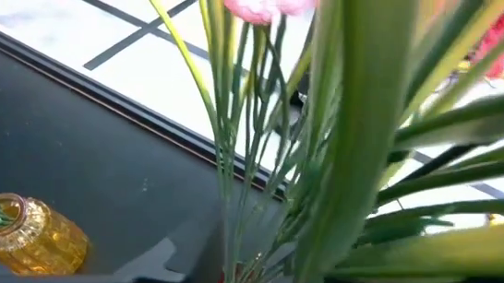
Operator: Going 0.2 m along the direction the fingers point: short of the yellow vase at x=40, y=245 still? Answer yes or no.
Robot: no
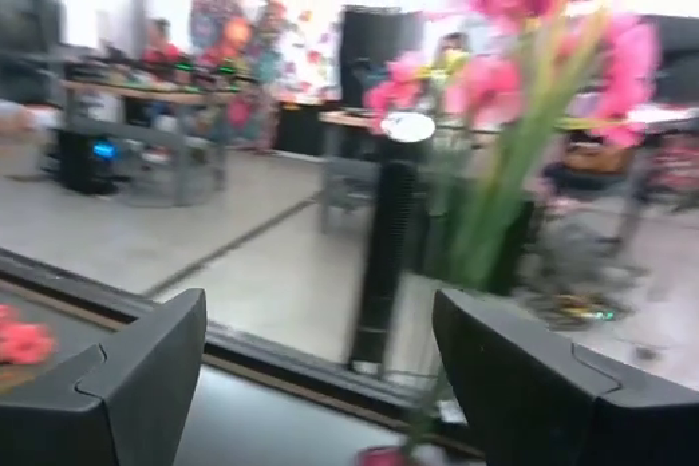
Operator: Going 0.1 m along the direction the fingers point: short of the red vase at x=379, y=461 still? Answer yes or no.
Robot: yes
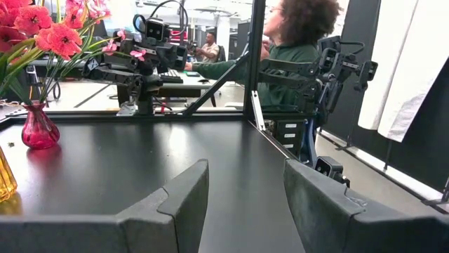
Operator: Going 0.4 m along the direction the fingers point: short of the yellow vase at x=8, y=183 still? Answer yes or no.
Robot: no
